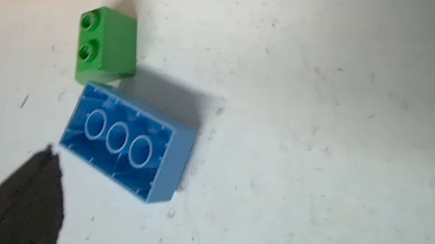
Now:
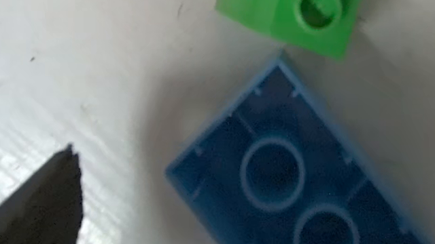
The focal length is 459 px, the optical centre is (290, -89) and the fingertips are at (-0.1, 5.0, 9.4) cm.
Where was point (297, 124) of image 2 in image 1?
[101, 102]
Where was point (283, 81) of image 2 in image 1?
[90, 88]
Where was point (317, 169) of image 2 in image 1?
[112, 114]
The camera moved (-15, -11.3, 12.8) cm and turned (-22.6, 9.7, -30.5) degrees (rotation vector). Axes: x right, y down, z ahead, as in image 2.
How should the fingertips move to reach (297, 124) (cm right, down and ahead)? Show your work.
In image 1: (101, 102)
Lens distortion: small
Without the rotation = (101, 102) rotated by (22.6, -9.7, 30.5) degrees = (-15, -220)
Disparity in y = -220 − 124 = -344 px
Pixels from centre = -220 − (-89) = -131 px
Depth = (focal length × move down − pixels from centre × move ahead) / disparity = (459 × (-11.3) − (-131) × 12.8) / (-344) = (-5186.7 − (-1676.8)) / (-344) = -3509.9 / (-344) = 10.2 cm
Right of the camera ≈ 0.2 cm
Down from the camera ≈ 4.5 cm
Offset = (right, down, depth) − fingertips = (0.2, 4.5, 10.2) − (-0.1, 5.0, 9.4) = (0.3, -0.5, 0.8) cm
Between the fingers? maybe
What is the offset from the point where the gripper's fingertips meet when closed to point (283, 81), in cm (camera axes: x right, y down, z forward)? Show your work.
In image 1: (90, 88)
Lens distortion: small
Without the rotation = (90, 88) rotated by (22.6, -9.7, 30.5) degrees = (-22, -240)
Disparity in y = -240 − 81 = -321 px
Pixels from centre = -240 − (-89) = -151 px
Depth = (focal length × move down − pixels from centre × move ahead) / disparity = (459 × (-11.3) − (-151) × 12.8) / (-321) = (-5186.7 − (-1932.8)) / (-321) = -3253.9 / (-321) = 10.1 cm
Right of the camera ≈ -0.2 cm
Down from the camera ≈ 3.6 cm
Offset = (right, down, depth) − fingertips = (-0.2, 3.6, 10.1) − (-0.1, 5.0, 9.4) = (-0.1, -1.4, 0.7) cm
Between the fingers? maybe
